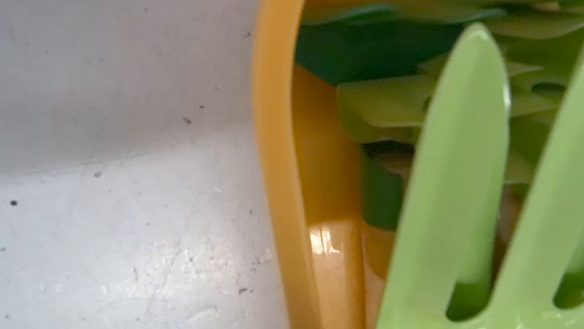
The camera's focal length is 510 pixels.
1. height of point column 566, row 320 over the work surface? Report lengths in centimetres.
5.2
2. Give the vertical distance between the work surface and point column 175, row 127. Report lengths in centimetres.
0.0
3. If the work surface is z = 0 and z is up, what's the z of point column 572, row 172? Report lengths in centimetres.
5.6
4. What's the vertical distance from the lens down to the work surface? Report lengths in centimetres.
13.5
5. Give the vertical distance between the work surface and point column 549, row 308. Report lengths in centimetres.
5.2
